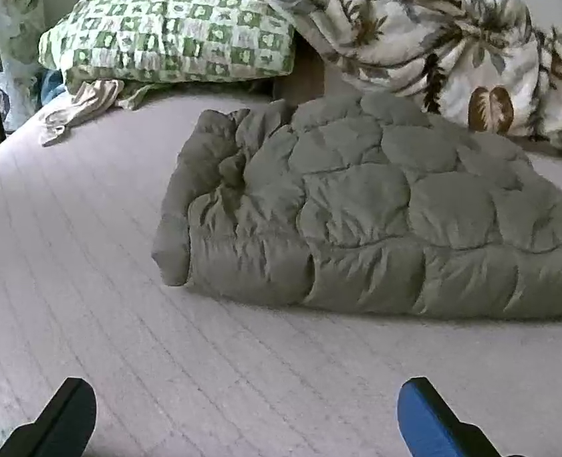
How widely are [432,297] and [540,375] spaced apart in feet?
0.485

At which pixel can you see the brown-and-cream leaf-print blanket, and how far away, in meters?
(433,31), 0.787 meters

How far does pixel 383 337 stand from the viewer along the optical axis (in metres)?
0.345

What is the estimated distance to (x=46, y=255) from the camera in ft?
1.301

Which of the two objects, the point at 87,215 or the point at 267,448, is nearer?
the point at 267,448

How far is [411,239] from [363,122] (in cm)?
17.0

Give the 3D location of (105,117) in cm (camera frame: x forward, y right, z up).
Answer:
(72.8, -33.7, 22.3)

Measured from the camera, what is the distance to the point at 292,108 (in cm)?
50.9

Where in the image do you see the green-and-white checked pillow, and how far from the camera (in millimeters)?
(172, 33), 704 millimeters

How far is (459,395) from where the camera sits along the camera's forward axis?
0.996 feet

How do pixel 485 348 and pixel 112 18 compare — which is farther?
pixel 112 18

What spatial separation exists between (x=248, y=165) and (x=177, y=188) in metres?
0.103

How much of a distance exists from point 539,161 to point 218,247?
802 millimetres

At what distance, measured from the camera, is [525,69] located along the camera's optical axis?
784mm

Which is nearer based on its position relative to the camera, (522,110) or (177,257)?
(177,257)

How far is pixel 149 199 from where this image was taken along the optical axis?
1.648ft

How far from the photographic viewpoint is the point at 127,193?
1.678 feet

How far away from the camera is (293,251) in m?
0.315

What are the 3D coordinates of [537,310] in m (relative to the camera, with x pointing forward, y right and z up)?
(0.346, 0.259, -0.074)
